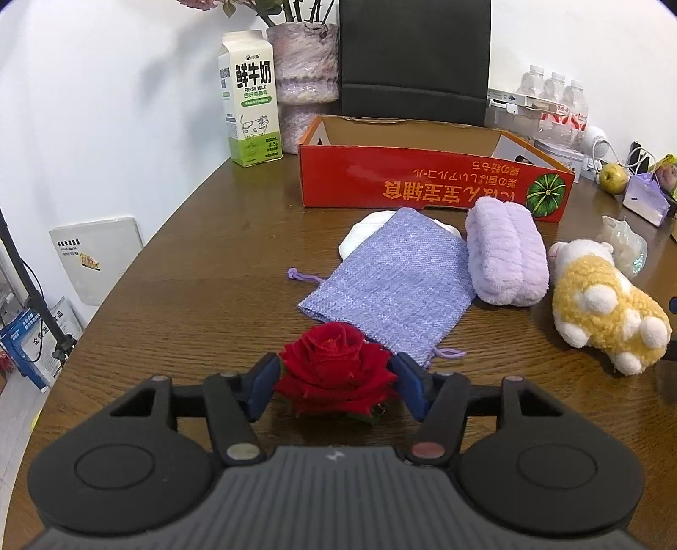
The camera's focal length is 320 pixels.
Operator: Identify the smaller object in real life: the milk carton at (245, 56) or the red rose.
Robot: red rose
Operator: Image-space vertical direction needed to move the red rose onto the vase: up or down?
Robot: up
Operator: Down or up in the picture: which way must the red rose go to end up at the milk carton at (245, 56)?
Robot: up
Operator: would the red rose travel farther from the camera or closer to it on its way to the milk carton at (245, 56)?
Robot: farther
